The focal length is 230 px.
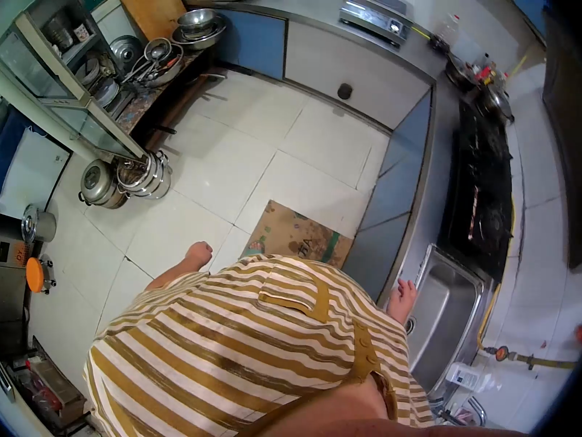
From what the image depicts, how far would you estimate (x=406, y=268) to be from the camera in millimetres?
655

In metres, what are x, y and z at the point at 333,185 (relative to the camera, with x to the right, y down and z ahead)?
(0.282, -0.214, 1.475)

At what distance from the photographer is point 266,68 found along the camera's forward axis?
56.90 inches

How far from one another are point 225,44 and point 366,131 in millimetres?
1266

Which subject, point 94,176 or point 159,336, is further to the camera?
point 94,176

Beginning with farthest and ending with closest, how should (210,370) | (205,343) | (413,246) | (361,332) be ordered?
(413,246), (361,332), (205,343), (210,370)

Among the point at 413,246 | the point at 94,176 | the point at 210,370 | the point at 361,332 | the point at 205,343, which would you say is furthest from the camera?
the point at 94,176

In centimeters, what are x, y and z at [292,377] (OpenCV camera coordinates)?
(0.4, 12.1, 14.1)

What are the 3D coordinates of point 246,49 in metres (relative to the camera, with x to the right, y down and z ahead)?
(-0.304, -1.265, 1.316)

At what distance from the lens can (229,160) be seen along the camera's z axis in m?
1.469

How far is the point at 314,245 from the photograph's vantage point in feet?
4.546

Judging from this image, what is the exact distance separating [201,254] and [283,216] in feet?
2.757

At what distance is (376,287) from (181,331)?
28.24 inches

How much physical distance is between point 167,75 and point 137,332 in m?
1.331

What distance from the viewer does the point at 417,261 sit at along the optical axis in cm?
66.5

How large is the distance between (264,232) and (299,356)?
3.984ft

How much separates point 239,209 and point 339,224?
2.118 ft

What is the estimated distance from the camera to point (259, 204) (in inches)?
55.68

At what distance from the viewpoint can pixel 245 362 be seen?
141mm

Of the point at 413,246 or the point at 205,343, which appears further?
the point at 413,246

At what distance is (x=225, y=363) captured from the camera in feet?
0.445

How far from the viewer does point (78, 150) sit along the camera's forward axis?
895mm
